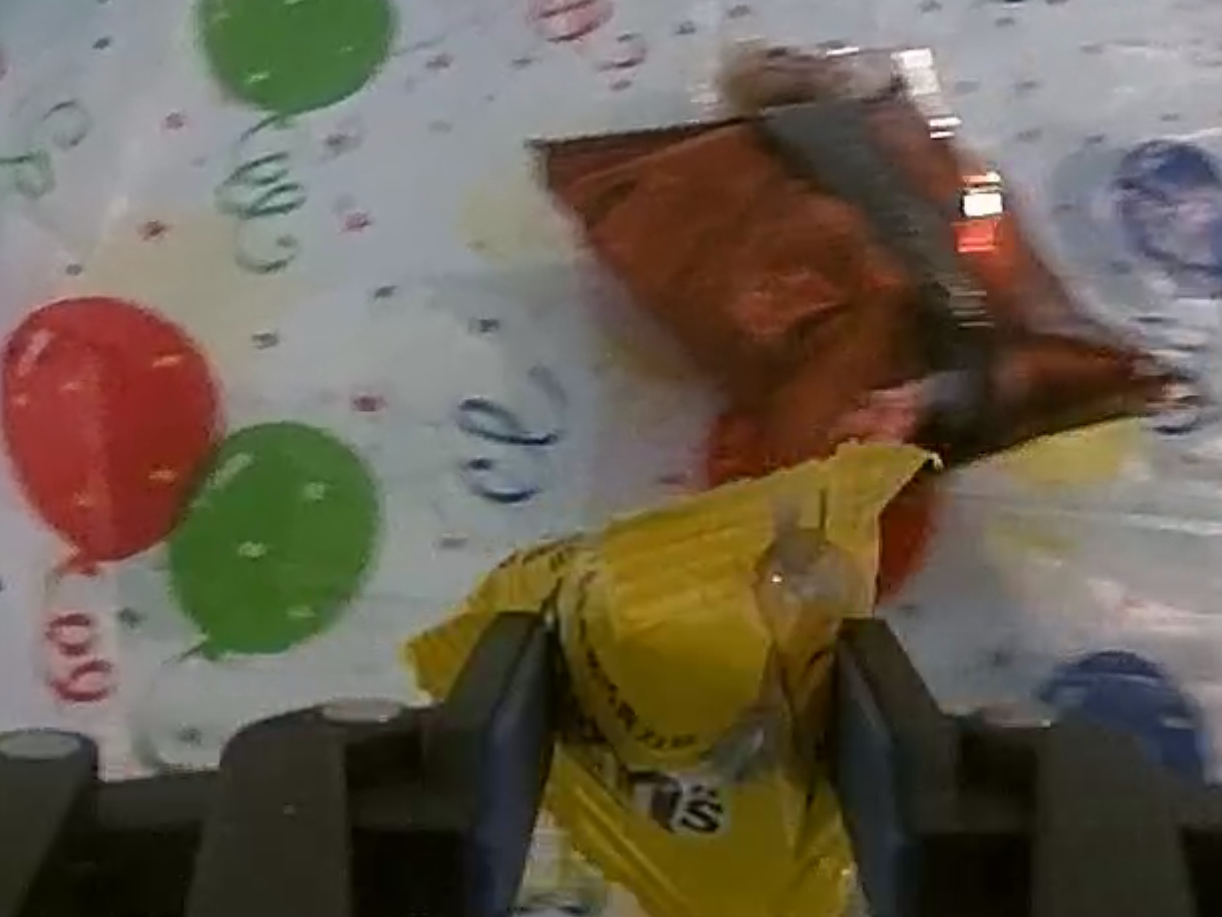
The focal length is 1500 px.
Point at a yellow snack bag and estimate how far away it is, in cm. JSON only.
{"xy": [703, 614], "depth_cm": 13.4}
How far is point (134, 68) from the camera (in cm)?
28.5
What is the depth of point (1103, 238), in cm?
32.1
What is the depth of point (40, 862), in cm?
7.8
